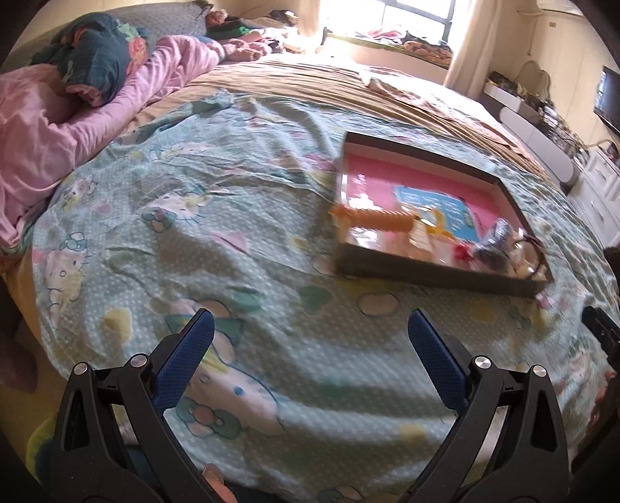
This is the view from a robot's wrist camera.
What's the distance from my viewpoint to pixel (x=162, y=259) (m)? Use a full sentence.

Seen from the camera, pixel (x=162, y=259) lies at a depth of 0.193 meters.

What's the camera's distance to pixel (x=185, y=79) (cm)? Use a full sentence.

Measured from the camera, pixel (x=185, y=79) is 65.6 centimeters away.

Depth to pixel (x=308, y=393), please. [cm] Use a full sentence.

From where the picture was taken, pixel (x=308, y=393) is about 13.7 centimeters away.

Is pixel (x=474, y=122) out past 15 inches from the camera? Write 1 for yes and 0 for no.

1

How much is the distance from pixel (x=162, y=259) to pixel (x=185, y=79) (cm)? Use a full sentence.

Measured in 3D, the distance from pixel (x=162, y=259) to pixel (x=185, y=79) is 87.1 centimeters.

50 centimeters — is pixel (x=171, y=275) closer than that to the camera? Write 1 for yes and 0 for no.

1

